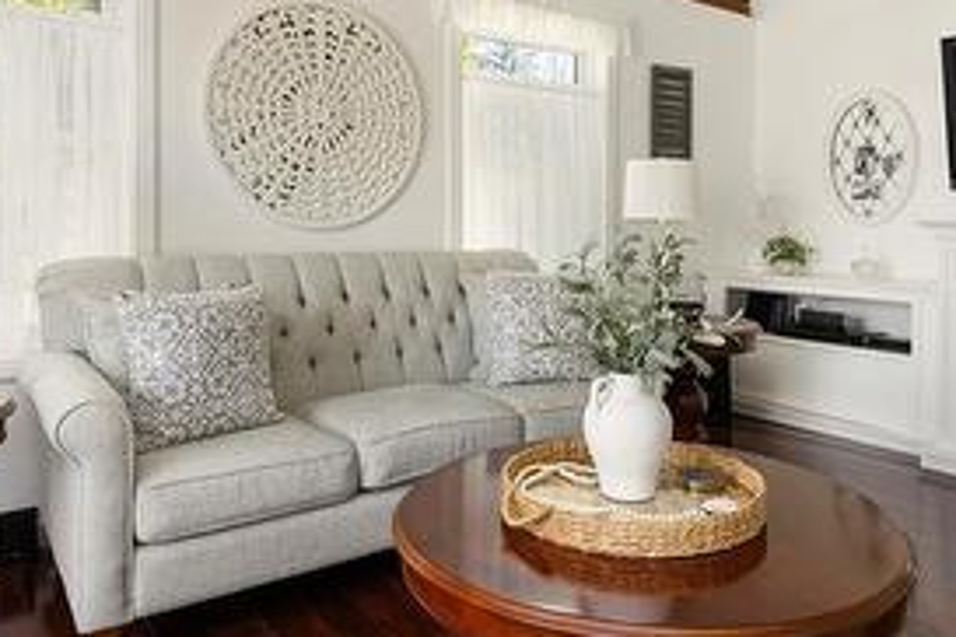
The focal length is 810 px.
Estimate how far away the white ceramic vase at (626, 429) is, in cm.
162.5
